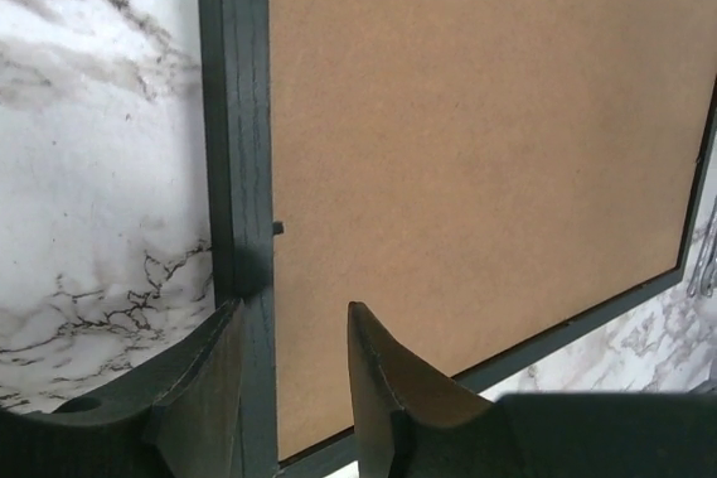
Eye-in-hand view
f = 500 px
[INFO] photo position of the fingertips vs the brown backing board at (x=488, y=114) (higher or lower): lower
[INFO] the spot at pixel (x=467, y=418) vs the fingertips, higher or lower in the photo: lower
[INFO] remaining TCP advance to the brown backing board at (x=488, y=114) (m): 0.11
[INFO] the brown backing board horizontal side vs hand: right
